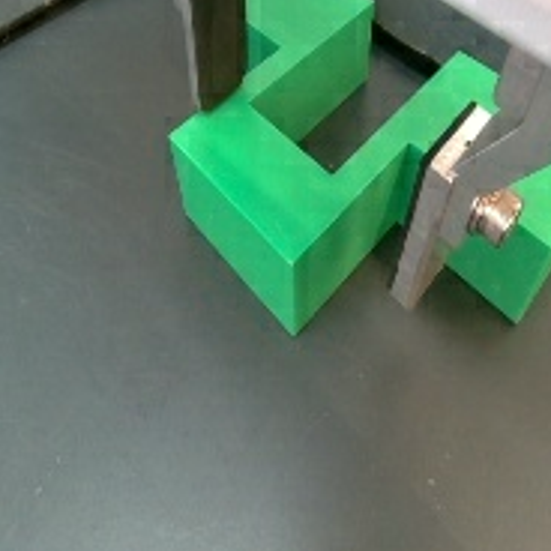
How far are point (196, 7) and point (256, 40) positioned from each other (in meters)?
0.048

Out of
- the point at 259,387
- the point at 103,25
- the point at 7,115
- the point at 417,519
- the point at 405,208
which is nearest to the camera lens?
the point at 417,519

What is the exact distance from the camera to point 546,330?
0.510 ft

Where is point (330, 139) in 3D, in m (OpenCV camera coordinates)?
(0.024, -0.044, 0.202)

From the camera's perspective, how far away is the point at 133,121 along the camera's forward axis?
8.39 inches

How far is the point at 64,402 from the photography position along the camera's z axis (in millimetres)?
150

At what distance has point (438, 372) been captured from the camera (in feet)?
0.492

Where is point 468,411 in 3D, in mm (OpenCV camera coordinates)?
(59, 31, 144)

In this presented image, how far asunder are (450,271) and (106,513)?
0.417ft

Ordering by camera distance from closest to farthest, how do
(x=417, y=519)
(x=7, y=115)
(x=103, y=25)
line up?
(x=417, y=519) < (x=7, y=115) < (x=103, y=25)

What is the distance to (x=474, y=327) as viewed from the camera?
0.157m

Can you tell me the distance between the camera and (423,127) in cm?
15.8

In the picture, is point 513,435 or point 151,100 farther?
point 151,100

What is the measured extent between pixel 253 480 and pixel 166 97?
0.143 m

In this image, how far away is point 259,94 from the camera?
6.72 inches

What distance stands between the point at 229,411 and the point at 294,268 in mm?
40

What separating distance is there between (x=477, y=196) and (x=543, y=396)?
0.219 feet

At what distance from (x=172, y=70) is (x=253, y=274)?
113mm

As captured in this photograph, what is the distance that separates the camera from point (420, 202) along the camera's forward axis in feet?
0.382

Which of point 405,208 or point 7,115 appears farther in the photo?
point 7,115

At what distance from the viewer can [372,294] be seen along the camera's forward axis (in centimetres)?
16.5

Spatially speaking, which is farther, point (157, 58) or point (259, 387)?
point (157, 58)

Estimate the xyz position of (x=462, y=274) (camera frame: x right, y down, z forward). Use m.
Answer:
(0.065, 0.000, 0.163)
